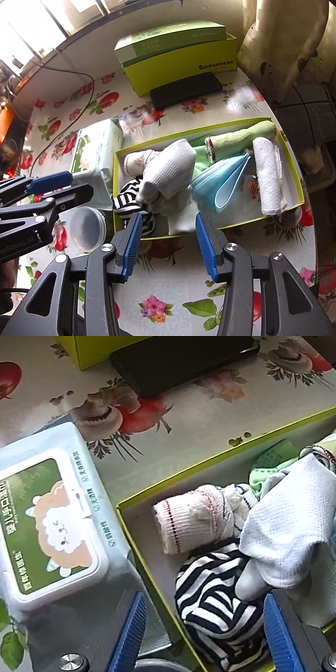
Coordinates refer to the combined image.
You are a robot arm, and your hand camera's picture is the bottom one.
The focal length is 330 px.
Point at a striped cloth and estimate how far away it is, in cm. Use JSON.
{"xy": [220, 611], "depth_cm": 19.2}
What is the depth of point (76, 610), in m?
0.178
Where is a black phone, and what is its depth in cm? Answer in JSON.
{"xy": [188, 354], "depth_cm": 32.9}
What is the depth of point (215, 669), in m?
0.207
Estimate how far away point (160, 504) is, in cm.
23.0
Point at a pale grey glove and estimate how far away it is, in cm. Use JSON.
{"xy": [290, 530], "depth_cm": 18.7}
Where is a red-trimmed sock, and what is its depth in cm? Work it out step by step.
Position in the image: (188, 514)
Endpoints: (197, 487), (215, 543)
Size in pixels = sqrt((215 - 197)^2 + (543 - 487)^2) = 59 px
Real size ≈ 4.1 cm
Distance from the camera = focal length * real size / size in pixels = 330 * 4.1 / 59 = 22.9 cm
